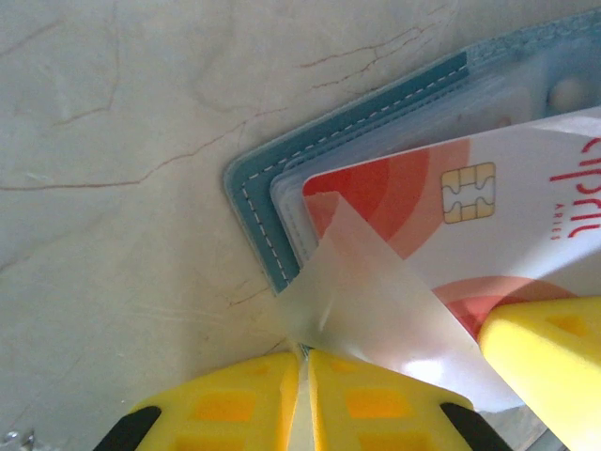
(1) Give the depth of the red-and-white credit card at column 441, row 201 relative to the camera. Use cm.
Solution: About 6.7 centimeters
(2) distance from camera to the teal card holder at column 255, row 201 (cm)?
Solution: About 7.2 centimeters
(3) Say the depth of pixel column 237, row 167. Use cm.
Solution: About 6.8 centimeters
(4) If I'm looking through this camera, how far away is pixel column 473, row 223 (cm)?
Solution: About 6.9 centimeters
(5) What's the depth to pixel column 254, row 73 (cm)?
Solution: About 6.5 centimeters
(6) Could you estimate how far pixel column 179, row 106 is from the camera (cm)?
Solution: About 6.0 centimeters
